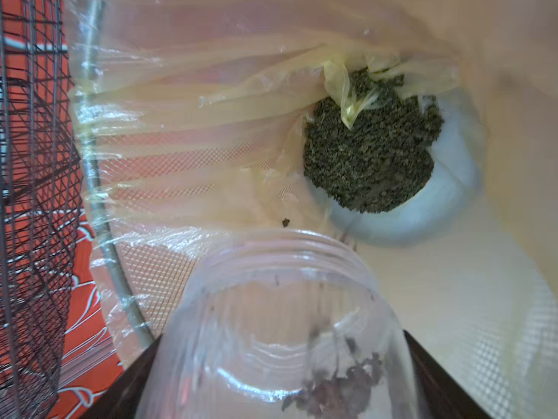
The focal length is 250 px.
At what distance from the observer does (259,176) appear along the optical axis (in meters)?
0.268

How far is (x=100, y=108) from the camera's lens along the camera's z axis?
150mm

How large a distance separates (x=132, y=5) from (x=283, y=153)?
19.7 cm

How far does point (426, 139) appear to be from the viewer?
285 mm

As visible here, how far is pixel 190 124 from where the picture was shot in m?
0.188

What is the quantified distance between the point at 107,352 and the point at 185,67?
855mm

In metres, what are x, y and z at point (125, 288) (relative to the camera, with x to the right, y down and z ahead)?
(-0.103, 0.049, 0.175)

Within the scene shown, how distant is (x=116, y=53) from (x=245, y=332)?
146 mm

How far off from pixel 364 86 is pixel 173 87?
223 millimetres

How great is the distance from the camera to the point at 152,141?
0.180m

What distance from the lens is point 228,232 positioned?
0.727ft

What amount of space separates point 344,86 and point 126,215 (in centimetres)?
24.0

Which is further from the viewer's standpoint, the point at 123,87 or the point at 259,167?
the point at 259,167

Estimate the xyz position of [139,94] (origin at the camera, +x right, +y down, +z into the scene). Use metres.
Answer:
(-0.084, -0.065, 0.153)

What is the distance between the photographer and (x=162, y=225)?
0.191 metres

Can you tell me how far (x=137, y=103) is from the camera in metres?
0.156

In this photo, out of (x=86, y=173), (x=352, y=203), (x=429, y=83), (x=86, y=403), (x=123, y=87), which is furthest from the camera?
(x=86, y=403)

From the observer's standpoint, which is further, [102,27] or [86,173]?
[86,173]

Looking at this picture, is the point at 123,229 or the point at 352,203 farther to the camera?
the point at 352,203

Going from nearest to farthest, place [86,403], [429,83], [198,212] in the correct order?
[198,212] → [429,83] → [86,403]

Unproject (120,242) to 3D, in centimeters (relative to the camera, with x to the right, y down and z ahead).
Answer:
(-10.8, 2.1, 17.7)

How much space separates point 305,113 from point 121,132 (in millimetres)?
206

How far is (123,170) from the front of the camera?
0.574ft
